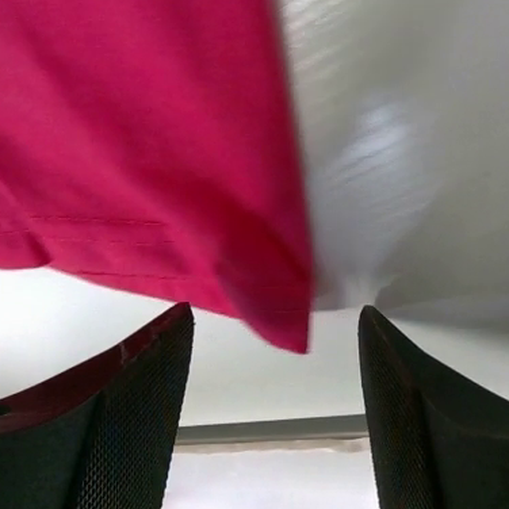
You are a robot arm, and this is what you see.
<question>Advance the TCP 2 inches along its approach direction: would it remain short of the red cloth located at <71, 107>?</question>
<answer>No</answer>
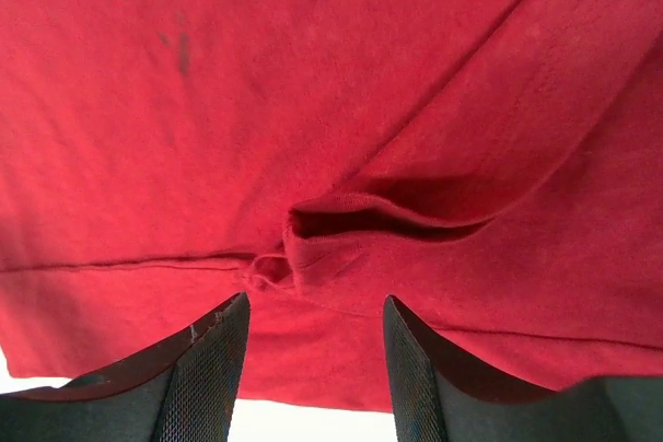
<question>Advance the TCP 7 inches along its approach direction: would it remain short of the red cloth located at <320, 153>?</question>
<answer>No</answer>
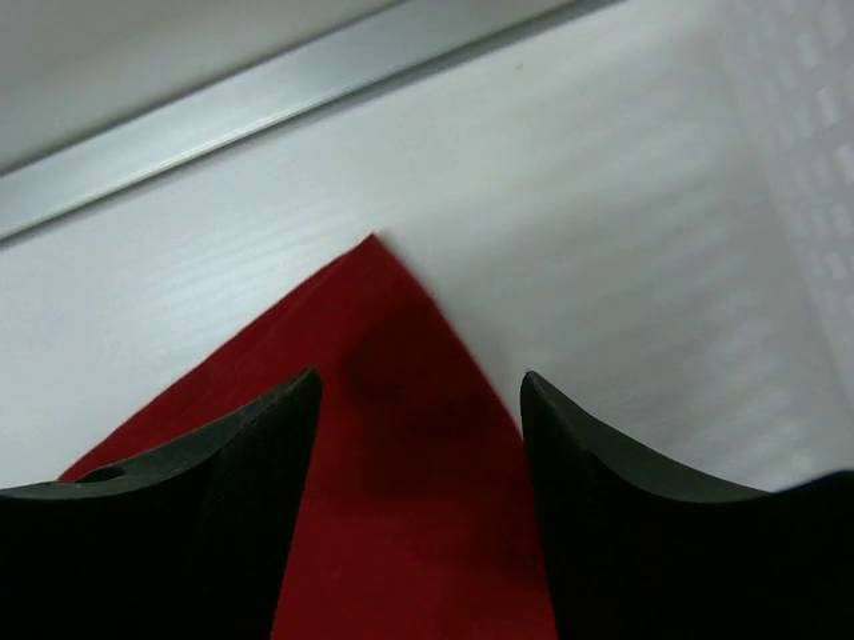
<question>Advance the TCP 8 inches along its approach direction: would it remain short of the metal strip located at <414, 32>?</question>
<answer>No</answer>
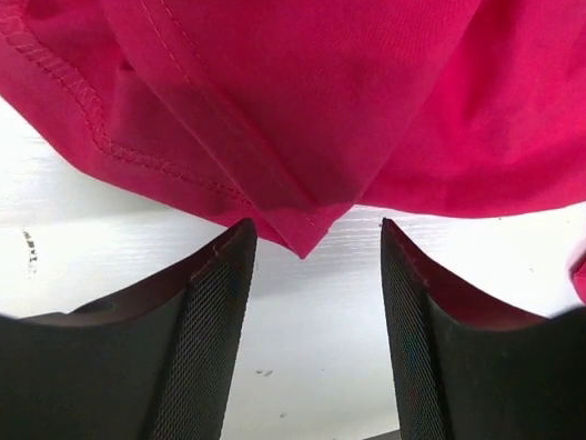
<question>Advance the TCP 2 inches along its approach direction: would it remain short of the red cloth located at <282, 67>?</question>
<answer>No</answer>
